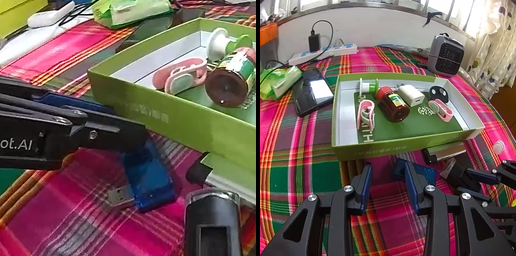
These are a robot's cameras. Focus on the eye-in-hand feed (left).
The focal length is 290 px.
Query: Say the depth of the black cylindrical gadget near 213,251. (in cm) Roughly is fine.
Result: Its depth is about 10 centimeters.
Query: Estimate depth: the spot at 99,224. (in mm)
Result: The spot at 99,224 sits about 151 millimeters away.
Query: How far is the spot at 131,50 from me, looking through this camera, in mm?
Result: It's roughly 244 millimeters from the lens.
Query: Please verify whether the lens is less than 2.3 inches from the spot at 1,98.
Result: No
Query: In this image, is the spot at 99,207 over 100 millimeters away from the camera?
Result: Yes
